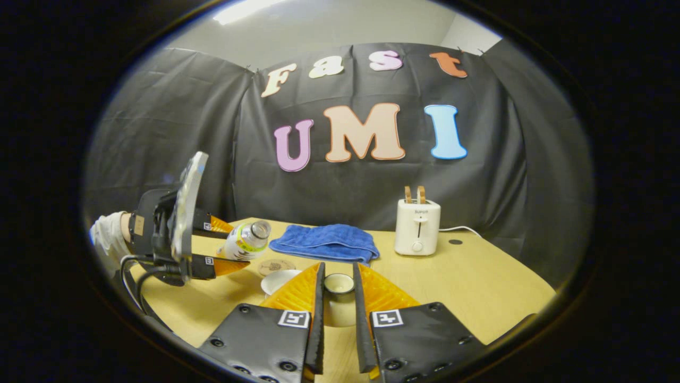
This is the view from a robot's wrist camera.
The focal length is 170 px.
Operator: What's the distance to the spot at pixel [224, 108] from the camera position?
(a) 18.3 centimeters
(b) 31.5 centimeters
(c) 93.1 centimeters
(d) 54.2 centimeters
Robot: (c)
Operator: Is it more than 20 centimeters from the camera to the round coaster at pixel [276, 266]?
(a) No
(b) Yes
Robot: (b)
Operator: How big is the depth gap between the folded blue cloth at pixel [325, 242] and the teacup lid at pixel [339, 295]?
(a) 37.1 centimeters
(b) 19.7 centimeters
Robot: (a)
